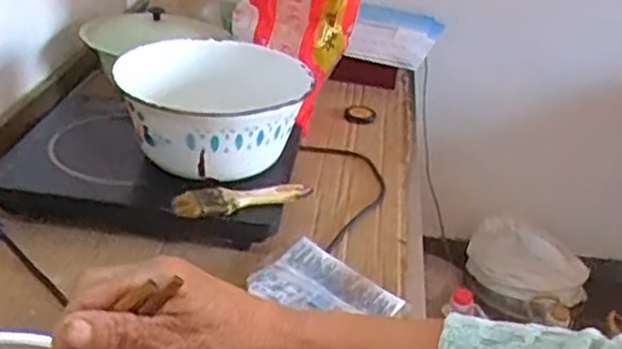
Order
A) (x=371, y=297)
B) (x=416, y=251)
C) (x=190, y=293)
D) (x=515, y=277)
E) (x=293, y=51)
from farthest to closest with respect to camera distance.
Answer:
1. (x=515, y=277)
2. (x=293, y=51)
3. (x=416, y=251)
4. (x=371, y=297)
5. (x=190, y=293)

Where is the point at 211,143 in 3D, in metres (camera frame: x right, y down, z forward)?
(-0.119, -0.038, 0.882)

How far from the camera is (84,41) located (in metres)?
1.217

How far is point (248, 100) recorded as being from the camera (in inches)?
42.66

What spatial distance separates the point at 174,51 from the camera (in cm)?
105.3

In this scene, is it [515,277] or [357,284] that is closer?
[357,284]

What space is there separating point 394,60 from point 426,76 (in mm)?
298

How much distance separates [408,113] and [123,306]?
1.113 metres

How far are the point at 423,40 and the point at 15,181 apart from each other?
0.980m

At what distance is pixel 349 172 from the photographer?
3.738 feet

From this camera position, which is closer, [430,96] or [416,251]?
[416,251]

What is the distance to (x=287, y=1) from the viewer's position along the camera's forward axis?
1.221 meters

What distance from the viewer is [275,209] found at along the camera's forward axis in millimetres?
908

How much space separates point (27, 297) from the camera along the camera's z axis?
791mm

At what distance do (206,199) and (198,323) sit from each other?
497 mm

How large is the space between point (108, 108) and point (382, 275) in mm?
460

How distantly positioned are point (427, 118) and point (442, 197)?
0.927 ft

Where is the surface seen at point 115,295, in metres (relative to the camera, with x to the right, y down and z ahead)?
(-0.104, 0.064, 0.394)

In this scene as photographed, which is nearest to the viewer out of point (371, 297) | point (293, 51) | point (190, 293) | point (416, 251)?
point (190, 293)

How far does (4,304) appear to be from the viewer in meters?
0.774

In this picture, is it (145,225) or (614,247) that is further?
(614,247)

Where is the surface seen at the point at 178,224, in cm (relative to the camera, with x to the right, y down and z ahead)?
(-16.0, 6.0, 89.1)

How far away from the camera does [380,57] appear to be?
1.621m
